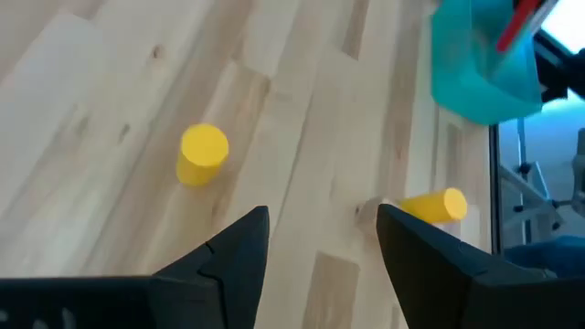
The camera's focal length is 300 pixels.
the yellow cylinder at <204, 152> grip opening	2.8 cm
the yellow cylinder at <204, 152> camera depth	18.6 cm
